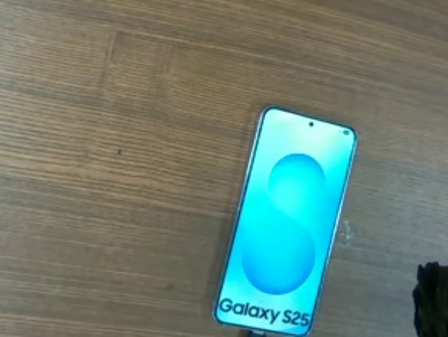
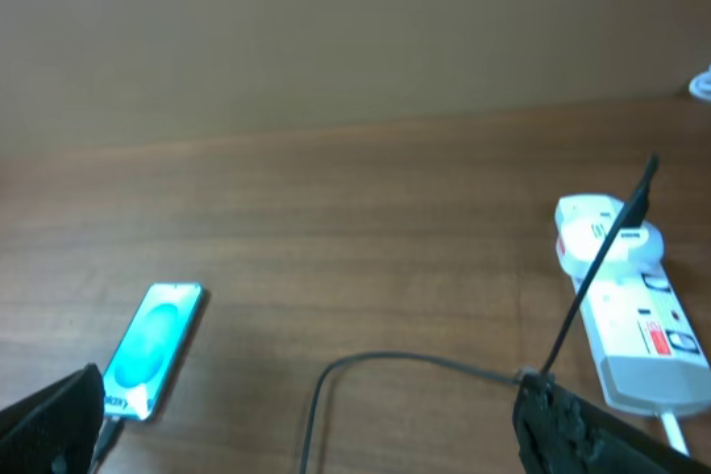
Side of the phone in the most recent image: left.
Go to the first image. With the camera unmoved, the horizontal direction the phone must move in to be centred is left.
